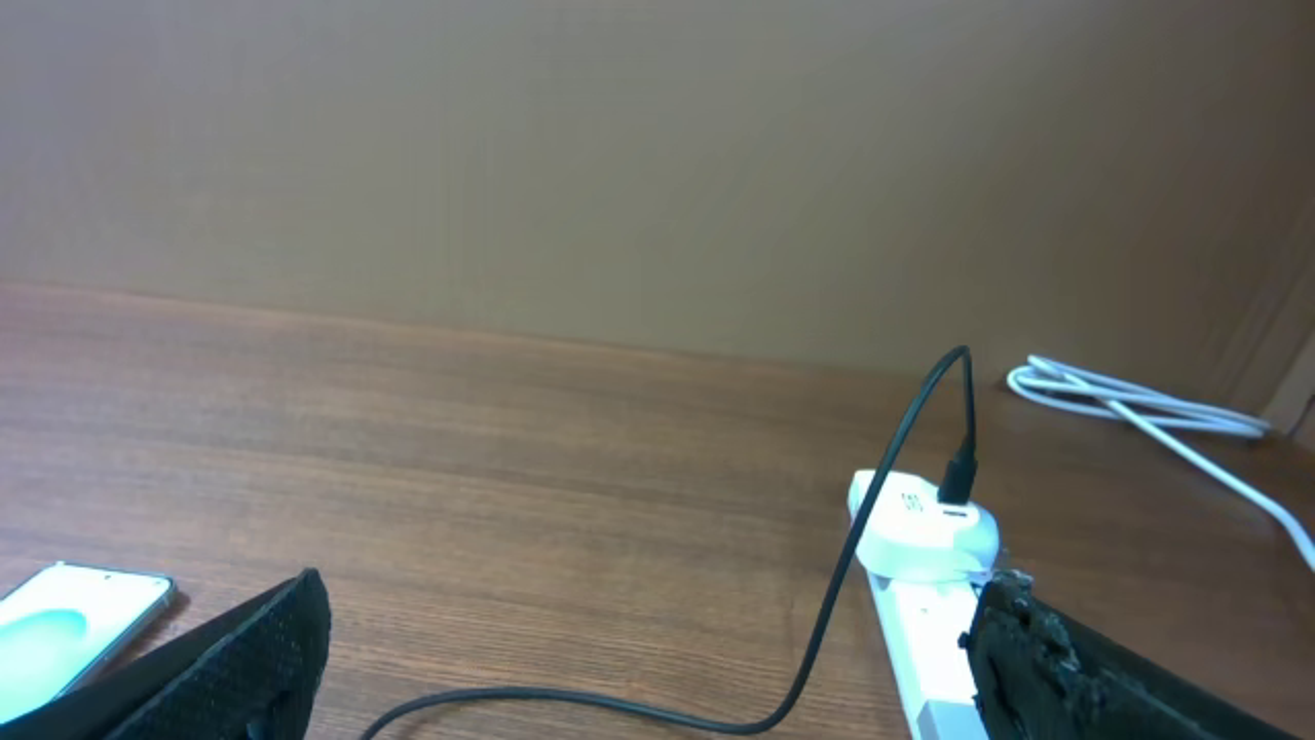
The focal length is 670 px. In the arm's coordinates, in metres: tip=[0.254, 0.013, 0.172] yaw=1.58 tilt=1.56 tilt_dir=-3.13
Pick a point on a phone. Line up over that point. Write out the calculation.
Phone: at (74, 613)
Where the gripper would land: below the image
Offset right in the image ≈ -0.246 m
Offset up in the image ≈ 0.149 m
Image right, in the arm's axes = (cos(yaw), sin(yaw)) = (cos(1.58), sin(1.58)) = (-0.009, 1.000)
Image up, in the arm's axes = (-sin(yaw), cos(yaw)) = (-1.000, -0.009)
Move = offset right × image right + offset up × image up = -0.246 × (-0.009, 1.000) + 0.149 × (-1.000, -0.009) = (-0.147, -0.247) m
Target = tip + move = (0.254, 0.013) + (-0.147, -0.247) = (0.107, -0.234) m
Distance to move = √((-0.147)² + (-0.247)²) = 0.287 m
Lined up already (within 0.02 m)? 0.287 ≥ 0.02, so no
